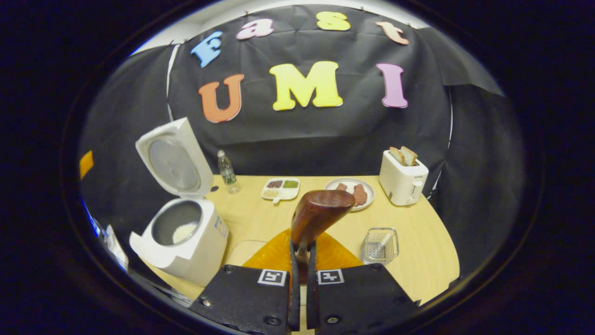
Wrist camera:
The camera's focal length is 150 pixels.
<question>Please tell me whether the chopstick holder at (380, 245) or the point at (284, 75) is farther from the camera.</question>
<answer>point at (284, 75)</answer>
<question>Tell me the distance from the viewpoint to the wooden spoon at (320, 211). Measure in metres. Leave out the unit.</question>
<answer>0.074</answer>
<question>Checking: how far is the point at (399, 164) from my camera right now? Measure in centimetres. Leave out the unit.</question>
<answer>44.1</answer>
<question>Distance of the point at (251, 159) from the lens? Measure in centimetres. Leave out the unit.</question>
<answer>86.6</answer>
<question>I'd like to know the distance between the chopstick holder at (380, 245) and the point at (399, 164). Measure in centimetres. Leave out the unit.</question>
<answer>31.6</answer>
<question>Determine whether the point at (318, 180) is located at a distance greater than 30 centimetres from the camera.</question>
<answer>Yes.</answer>
